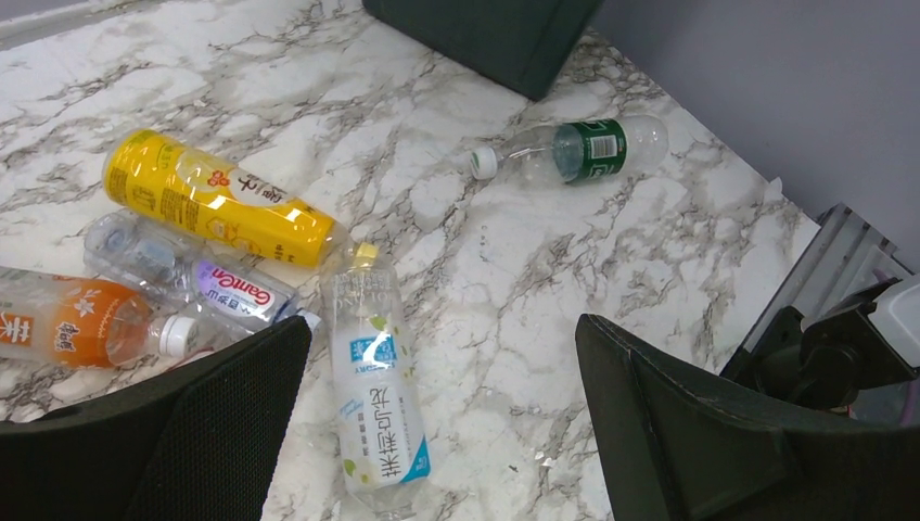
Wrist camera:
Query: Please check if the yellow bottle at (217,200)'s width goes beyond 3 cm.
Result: Yes.
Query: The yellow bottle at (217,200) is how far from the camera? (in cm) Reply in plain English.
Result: The camera depth at the yellow bottle at (217,200) is 37.0 cm.
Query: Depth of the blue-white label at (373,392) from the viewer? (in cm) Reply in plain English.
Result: The z-distance from the camera to the blue-white label at (373,392) is 33.4 cm.
